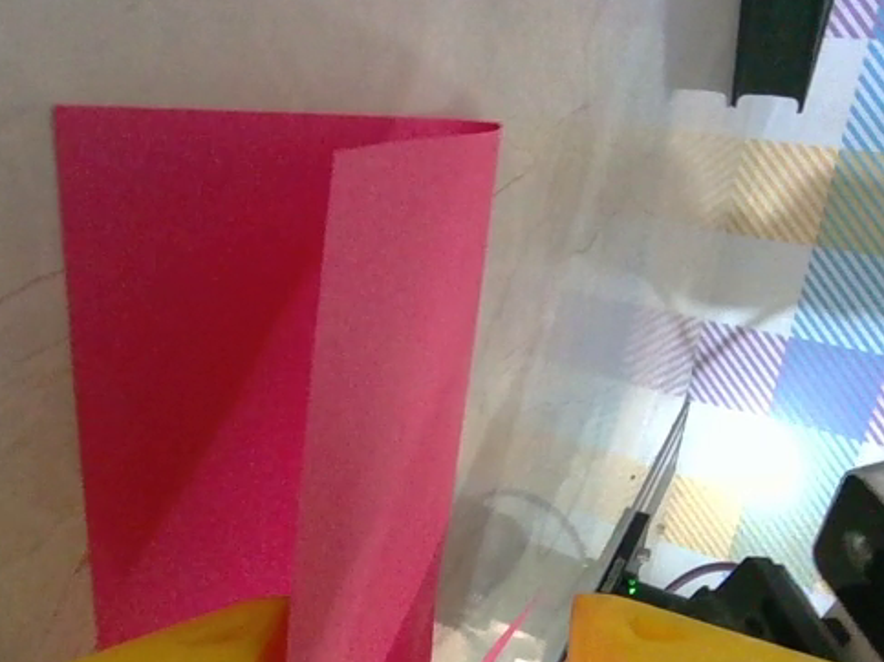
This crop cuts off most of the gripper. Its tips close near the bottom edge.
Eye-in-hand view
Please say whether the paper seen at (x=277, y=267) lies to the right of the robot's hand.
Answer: no
